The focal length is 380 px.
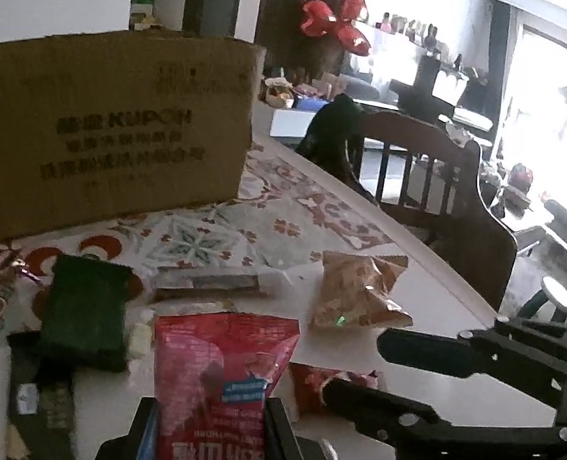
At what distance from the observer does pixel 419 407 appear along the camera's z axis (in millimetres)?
120

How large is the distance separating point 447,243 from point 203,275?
0.723 metres

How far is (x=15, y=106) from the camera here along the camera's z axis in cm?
19.4

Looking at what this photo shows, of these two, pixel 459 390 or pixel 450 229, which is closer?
pixel 459 390

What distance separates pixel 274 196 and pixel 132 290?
20.1 cm

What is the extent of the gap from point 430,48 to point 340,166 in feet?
11.532

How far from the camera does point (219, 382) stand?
107 mm

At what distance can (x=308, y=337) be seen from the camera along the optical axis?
231 millimetres

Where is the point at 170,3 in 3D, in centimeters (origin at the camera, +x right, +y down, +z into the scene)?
(-96.3, -236.6, 319.4)

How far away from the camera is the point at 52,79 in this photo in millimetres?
202

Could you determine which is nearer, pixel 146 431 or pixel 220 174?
pixel 146 431

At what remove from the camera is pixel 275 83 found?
2.355 metres

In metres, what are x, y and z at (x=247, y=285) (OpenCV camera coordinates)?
(-0.024, 0.036, 0.241)

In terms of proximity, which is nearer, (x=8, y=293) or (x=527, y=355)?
(x=527, y=355)

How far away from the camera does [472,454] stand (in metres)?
0.093

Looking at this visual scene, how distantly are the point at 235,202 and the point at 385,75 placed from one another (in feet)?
11.028

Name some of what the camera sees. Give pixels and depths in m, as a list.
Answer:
- brown cardboard box (108,132): 0.247 m
- flat red foil snack packet (219,406): 0.100 m
- dark brown bar (41,406): 0.133 m

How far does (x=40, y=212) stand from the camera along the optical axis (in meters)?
0.245
